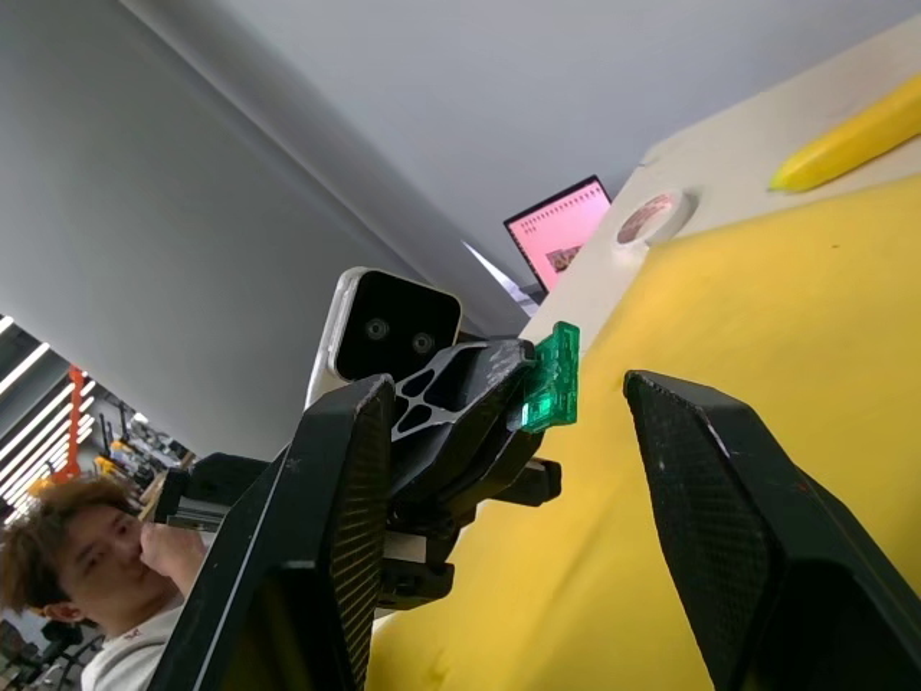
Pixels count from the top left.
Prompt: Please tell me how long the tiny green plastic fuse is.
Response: I make the tiny green plastic fuse about 17mm.

